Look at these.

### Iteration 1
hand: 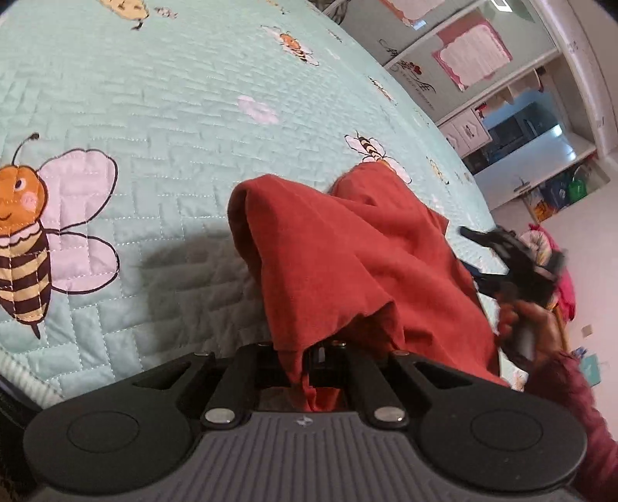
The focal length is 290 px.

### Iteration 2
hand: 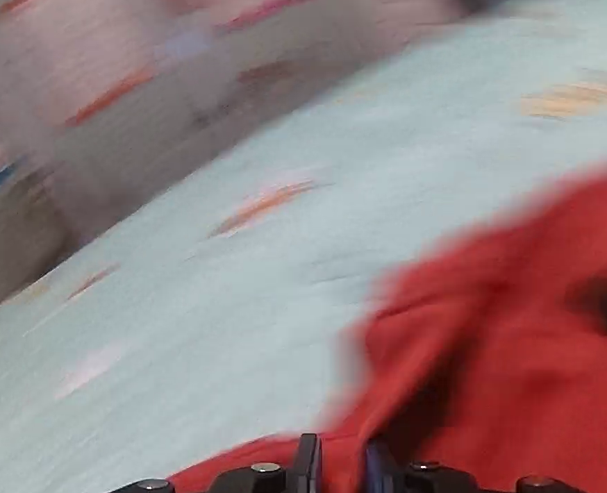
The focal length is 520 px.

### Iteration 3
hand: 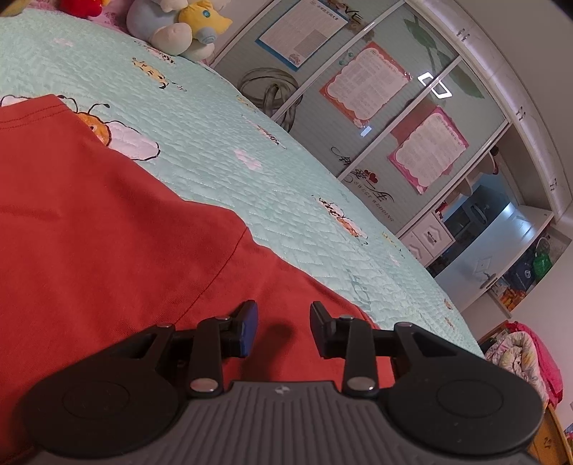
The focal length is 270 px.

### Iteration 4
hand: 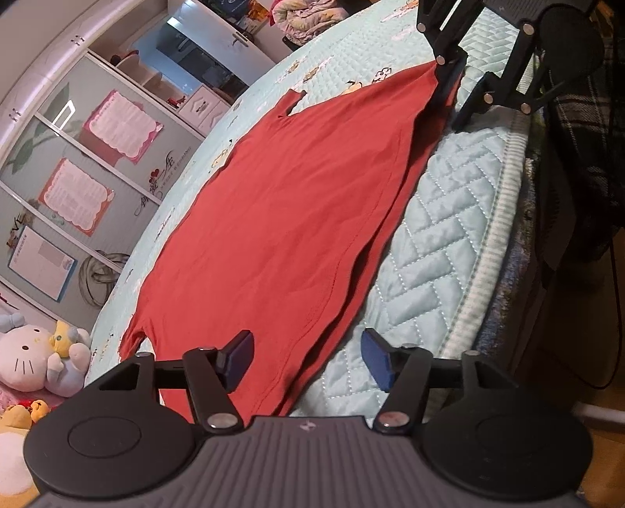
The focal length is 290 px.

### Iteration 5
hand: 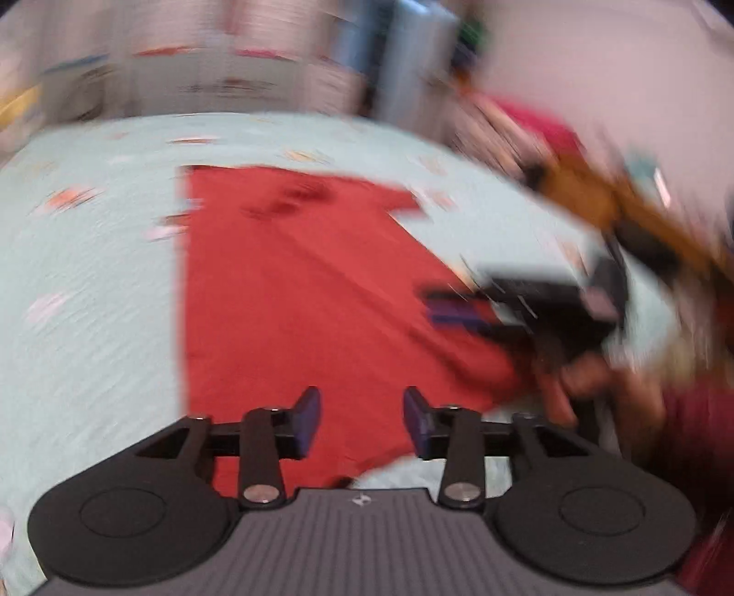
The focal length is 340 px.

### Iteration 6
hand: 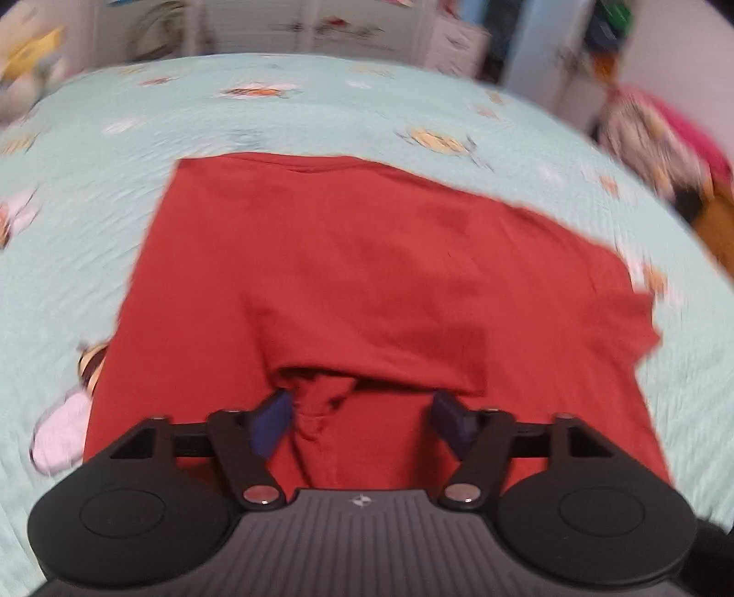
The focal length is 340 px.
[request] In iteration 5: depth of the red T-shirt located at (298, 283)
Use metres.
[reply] 0.354 meters
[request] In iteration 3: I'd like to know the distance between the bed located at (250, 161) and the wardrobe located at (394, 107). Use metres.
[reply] 1.852 meters
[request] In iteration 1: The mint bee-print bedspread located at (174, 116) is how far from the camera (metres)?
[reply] 0.204 meters
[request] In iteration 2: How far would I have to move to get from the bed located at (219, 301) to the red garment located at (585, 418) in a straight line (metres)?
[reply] 0.278 meters
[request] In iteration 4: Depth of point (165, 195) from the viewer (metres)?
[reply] 2.246 meters
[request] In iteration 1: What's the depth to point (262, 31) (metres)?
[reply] 0.417 meters
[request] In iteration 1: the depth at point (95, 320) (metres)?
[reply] 0.117 meters
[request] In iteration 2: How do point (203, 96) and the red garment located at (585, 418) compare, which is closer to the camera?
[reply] the red garment located at (585, 418)
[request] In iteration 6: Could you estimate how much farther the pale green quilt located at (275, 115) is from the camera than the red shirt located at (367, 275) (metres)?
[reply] 0.200 meters
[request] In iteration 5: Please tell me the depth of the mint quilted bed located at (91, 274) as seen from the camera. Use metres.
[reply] 0.293 meters
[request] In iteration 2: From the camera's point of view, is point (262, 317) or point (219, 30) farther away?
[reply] point (219, 30)
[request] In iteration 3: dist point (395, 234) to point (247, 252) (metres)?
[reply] 2.130 meters
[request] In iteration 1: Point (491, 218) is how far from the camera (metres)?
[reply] 1.411 meters
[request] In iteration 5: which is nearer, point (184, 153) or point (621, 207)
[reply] point (184, 153)
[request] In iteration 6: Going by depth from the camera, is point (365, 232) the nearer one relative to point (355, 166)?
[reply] yes
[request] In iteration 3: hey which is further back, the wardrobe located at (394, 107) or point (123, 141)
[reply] the wardrobe located at (394, 107)
